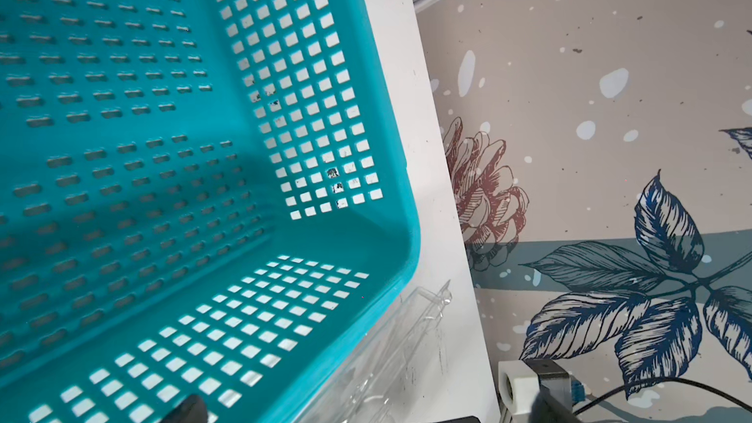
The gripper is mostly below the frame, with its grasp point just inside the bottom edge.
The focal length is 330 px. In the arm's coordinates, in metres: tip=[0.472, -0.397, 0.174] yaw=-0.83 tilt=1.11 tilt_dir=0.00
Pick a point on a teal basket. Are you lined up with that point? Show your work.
Teal basket: pixel (160, 239)
Spot straight below the gripper: (229, 378)
Error right in the image ~ -0.004 m
Error up in the image ~ 0.064 m
Image right, in the arm's axes = (cos(yaw), sin(yaw)) = (cos(-0.83), sin(-0.83)) = (0.675, -0.738)
Image up, in the arm's axes = (-sin(yaw), cos(yaw)) = (0.738, 0.675)
Move = error right * image right + error up * image up = -0.004 * (0.675, -0.738) + 0.064 * (0.738, 0.675) = (0.045, 0.046) m
Goal = tip + move = (0.472, -0.397) + (0.045, 0.046) = (0.517, -0.351) m
Length of the move = sqrt(0.045**2 + 0.046**2) = 0.064 m
Lined up (within 0.02 m)? 0.064 >= 0.02, so no
